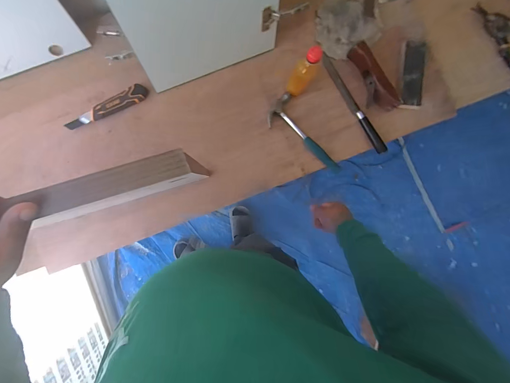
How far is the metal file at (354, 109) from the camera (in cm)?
69.2
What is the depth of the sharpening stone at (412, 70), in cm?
69.3
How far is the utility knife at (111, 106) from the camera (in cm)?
69.2
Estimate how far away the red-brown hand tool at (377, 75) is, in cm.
67.8
